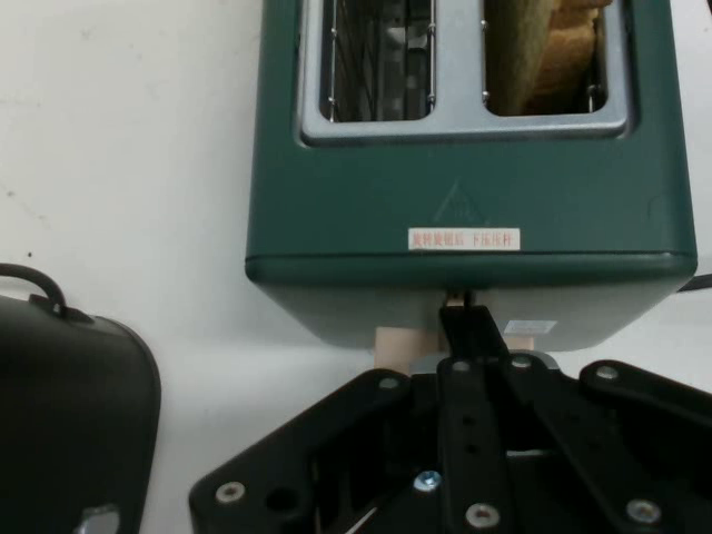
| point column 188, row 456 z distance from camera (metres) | 0.338 |
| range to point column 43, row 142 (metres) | 0.400 |
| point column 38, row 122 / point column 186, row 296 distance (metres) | 0.147 |
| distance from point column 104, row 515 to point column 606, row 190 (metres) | 0.245 |
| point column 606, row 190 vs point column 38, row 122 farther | point column 38, row 122 |
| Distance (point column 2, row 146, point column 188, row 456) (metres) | 0.219 |
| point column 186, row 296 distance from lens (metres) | 0.362 |
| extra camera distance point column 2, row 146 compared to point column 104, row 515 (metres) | 0.109 |
